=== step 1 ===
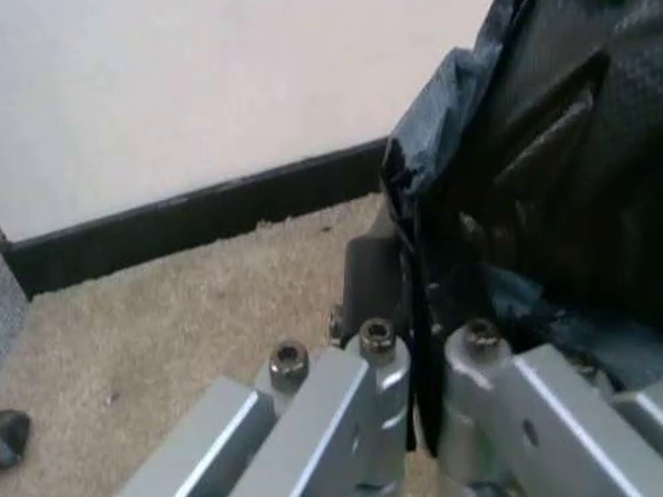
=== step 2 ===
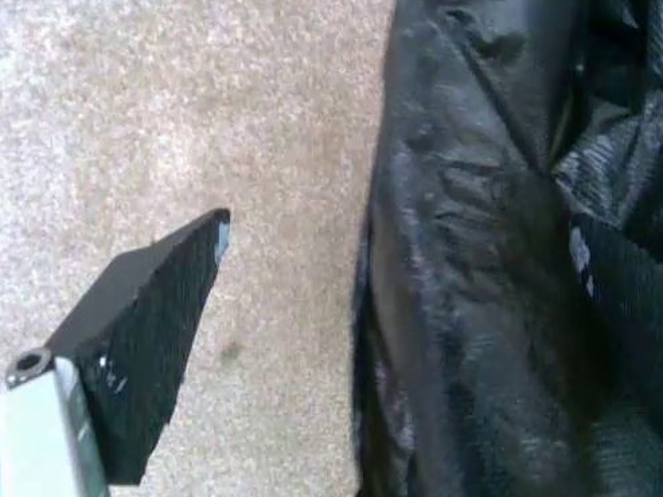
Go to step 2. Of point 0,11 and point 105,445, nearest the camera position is point 105,445.
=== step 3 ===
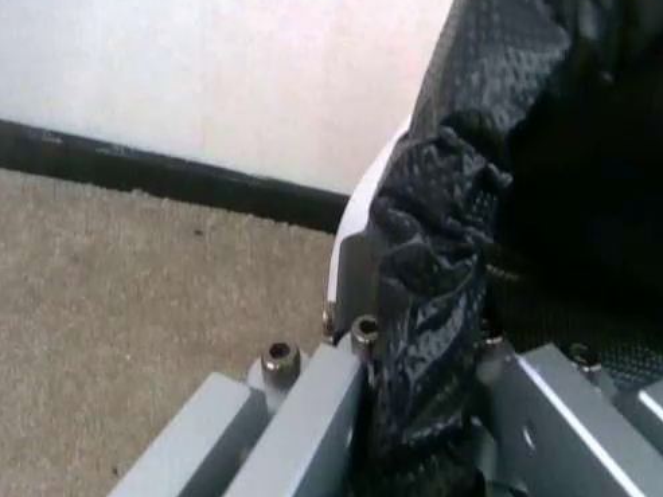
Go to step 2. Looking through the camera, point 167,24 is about 425 mm away.
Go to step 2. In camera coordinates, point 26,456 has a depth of 66 mm.
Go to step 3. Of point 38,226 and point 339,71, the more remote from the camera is point 38,226.
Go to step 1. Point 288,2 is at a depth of 410 mm.
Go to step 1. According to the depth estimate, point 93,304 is 494 mm from the camera.
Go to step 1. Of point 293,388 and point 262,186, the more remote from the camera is point 262,186.
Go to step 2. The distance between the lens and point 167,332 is 101 mm.
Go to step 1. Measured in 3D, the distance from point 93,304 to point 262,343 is 213 mm.
